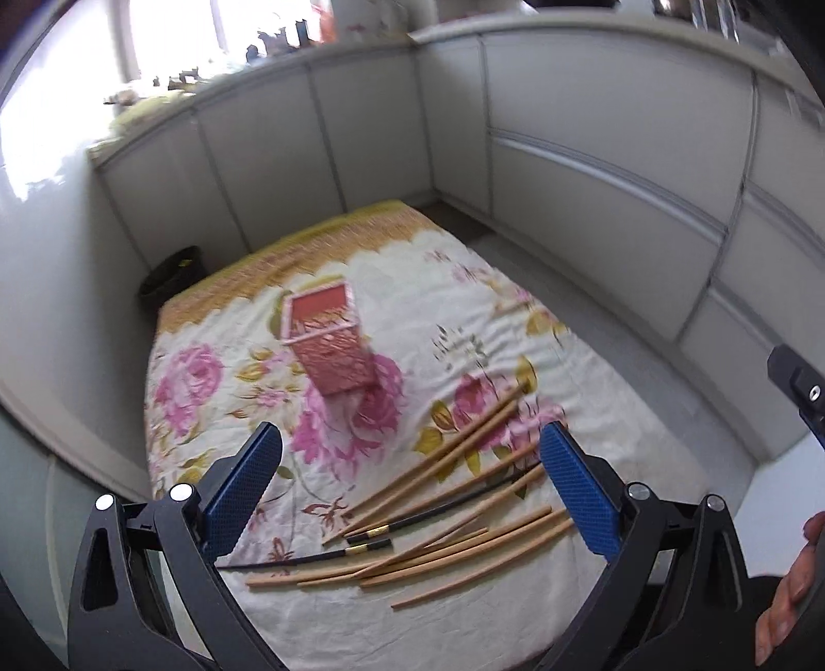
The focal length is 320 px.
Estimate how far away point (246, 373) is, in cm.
40.3
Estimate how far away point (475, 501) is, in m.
0.259
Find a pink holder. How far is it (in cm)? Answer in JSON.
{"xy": [330, 346], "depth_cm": 30.9}
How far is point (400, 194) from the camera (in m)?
1.254
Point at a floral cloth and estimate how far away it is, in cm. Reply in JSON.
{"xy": [216, 330], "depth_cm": 47.0}
